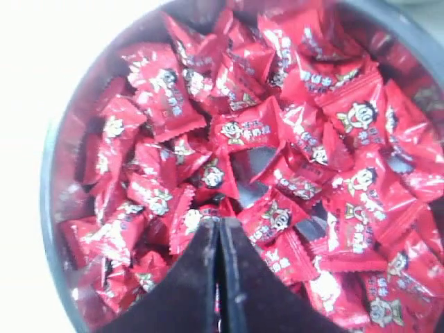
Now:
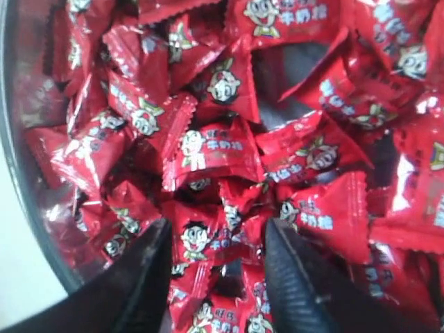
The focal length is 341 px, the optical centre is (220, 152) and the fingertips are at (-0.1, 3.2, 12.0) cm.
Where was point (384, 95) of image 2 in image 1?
[312, 177]
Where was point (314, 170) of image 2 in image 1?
[277, 229]
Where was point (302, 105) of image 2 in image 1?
[264, 186]
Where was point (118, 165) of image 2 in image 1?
[139, 241]
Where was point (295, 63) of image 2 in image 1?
[256, 160]
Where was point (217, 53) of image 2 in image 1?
[207, 156]
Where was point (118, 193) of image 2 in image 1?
[144, 261]
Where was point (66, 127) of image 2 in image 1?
[94, 217]
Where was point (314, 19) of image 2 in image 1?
[263, 133]
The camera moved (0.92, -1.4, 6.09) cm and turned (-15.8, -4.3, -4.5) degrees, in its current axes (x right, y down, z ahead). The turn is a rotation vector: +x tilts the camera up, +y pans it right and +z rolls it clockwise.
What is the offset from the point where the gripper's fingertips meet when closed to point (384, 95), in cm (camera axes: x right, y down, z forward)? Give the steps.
In image 1: (312, 177)
Lens distortion: small
Without the rotation = (312, 177) rotated by (15.8, 4.3, 4.5) degrees = (343, 90)
Disparity in x = 343 - 384 = -41 px
Pixels from centre = 343 - 220 = 123 px
Depth = (focal length × move right - pixels from centre × move ahead) / disparity = (341 × 0.92 - 123 × 6.09) / (-41) = (313.72 - 749.07) / (-41) = -435.35 / (-41) = 10.6 cm
Right of the camera = (x - centre x) × depth / focal length = (384 - 220) × 10.6 / 341 = 5.1 cm
Down from the camera = (y - centre y) × depth / focal length = (95 - 152) × 10.6 / 341 = -1.8 cm
Offset = (right, down, depth) - fingertips = (5.1, -1.8, 10.6) - (-0.1, 3.2, 12.0) = (5.2, -5.0, -1.4) cm
Between the fingers? no
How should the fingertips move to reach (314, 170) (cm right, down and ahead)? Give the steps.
In image 1: (277, 229)
Lens distortion: small
Without the rotation = (277, 229) rotated by (15.8, 4.3, 4.5) degrees = (300, 139)
Disparity in y = 139 - 170 = -31 px
Pixels from centre = 139 - 152 = -13 px
Depth = (focal length × move down - pixels from centre × move ahead) / disparity = (341 × (-1.4) - (-13) × 6.09) / (-31) = (-477.4 - (-79.17)) / (-31) = -398.23 / (-31) = 12.8 cm
Right of the camera = (x - centre x) × depth / focal length = (314 - 220) × 12.8 / 341 = 3.5 cm
Down from the camera = (y - centre y) × depth / focal length = (170 - 152) × 12.8 / 341 = 0.7 cm
Offset = (right, down, depth) - fingertips = (3.5, 0.7, 12.8) - (-0.1, 3.2, 12.0) = (3.6, -2.5, 0.8) cm
Between the fingers? no
